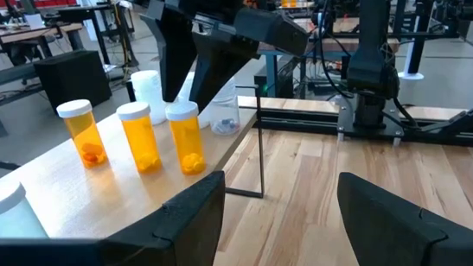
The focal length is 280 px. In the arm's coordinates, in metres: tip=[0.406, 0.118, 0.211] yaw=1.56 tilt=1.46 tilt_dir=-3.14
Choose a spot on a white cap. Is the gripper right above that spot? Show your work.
White cap: pixel (72, 109)
Spot straight below the gripper: below the image
Offset right in the image ≈ -0.176 m
Offset up in the image ≈ 0.136 m
Image right, in the arm's axes = (cos(yaw), sin(yaw)) = (cos(1.56), sin(1.56)) = (0.011, 1.000)
Image up, in the arm's axes = (-sin(yaw), cos(yaw)) = (-1.000, 0.011)
Move = offset right × image right + offset up × image up = -0.176 × (0.011, 1.000) + 0.136 × (-1.000, 0.011) = (-0.138, -0.175) m
New position = tip + move = (0.406, 0.118) + (-0.138, -0.175) = (0.268, -0.057) m
Length of the move = √((-0.138)² + (-0.175)²) = 0.223 m
Lined up (within 0.02 m)? 0.223 ≥ 0.02, so no
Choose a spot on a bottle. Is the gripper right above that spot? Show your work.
Bottle: pixel (133, 112)
Spot straight below the gripper: below the image
Offset right in the image ≈ -0.116 m
Offset up in the image ≈ 0.123 m
Image right, in the arm's axes = (cos(yaw), sin(yaw)) = (cos(1.56), sin(1.56)) = (0.011, 1.000)
Image up, in the arm's axes = (-sin(yaw), cos(yaw)) = (-1.000, 0.011)
Move = offset right × image right + offset up × image up = -0.116 × (0.011, 1.000) + 0.123 × (-1.000, 0.011) = (-0.124, -0.115) m
New position = tip + move = (0.406, 0.118) + (-0.124, -0.115) = (0.282, 0.003) m
Length of the move = √((-0.124)² + (-0.115)²) = 0.169 m
Lined up (within 0.02 m)? 0.169 ≥ 0.02, so no
